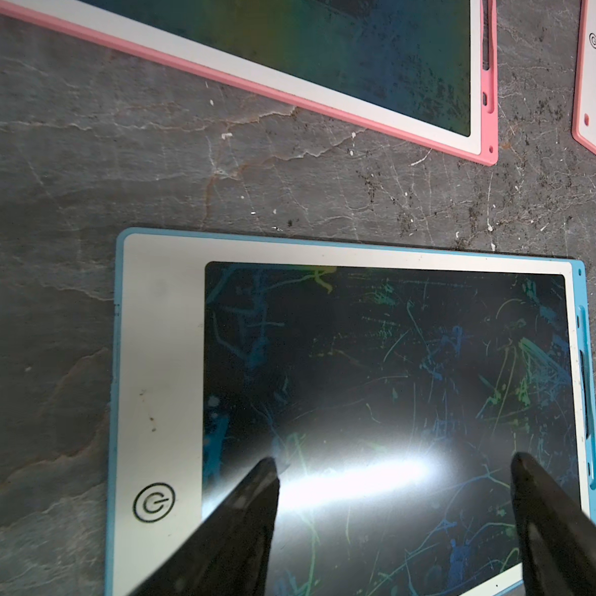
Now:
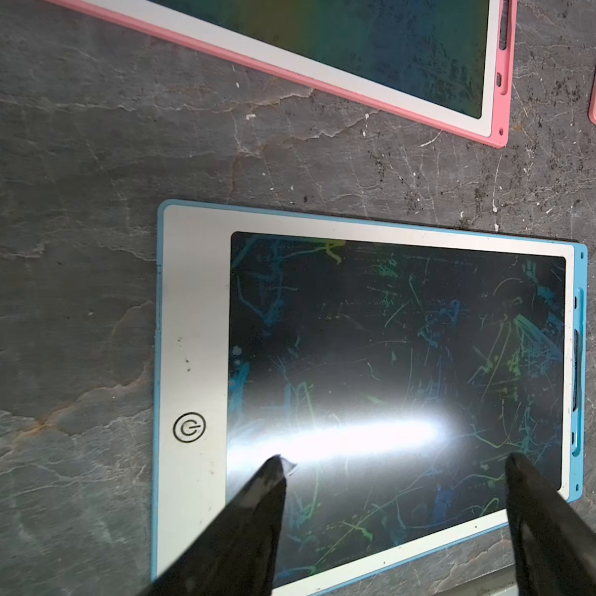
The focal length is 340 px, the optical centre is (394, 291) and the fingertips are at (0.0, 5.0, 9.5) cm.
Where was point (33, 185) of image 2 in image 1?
out of view
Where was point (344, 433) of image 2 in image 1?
[343, 490]
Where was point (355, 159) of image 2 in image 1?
[343, 180]
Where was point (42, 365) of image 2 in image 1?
out of view
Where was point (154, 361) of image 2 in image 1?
[109, 423]
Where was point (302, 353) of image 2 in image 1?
[291, 398]
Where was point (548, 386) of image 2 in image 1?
[559, 414]
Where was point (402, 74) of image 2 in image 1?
[388, 91]
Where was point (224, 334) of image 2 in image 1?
[198, 383]
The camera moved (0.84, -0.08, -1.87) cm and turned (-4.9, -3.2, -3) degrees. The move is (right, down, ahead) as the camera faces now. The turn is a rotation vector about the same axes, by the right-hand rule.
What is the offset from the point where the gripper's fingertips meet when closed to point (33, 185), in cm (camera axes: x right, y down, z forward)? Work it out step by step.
Same point in image 1: out of view, so can't triangulate
Depth ~ 13.6 cm
Right of the camera ~ -14.5 cm
Down from the camera ~ -3.9 cm
From the fingertips = (right, down, depth) - fingertips = (-14.5, -3.9, 13.6) - (0.0, 5.0, 9.5) = (-14.5, -8.9, 4.1) cm
Would closing now pinch that exact spot? no
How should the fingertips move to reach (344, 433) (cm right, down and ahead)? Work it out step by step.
Same point in image 1: (343, 490)
Lens distortion: small, but non-square pixels can throw off triangulation
Depth ~ 18.8 cm
Right of the camera ~ -2.8 cm
Down from the camera ~ 7.4 cm
From the fingertips = (right, down, depth) - fingertips = (-2.8, 7.4, 18.8) - (0.0, 5.0, 9.5) = (-2.8, 2.4, 9.3) cm
Would closing now pinch that exact spot? no
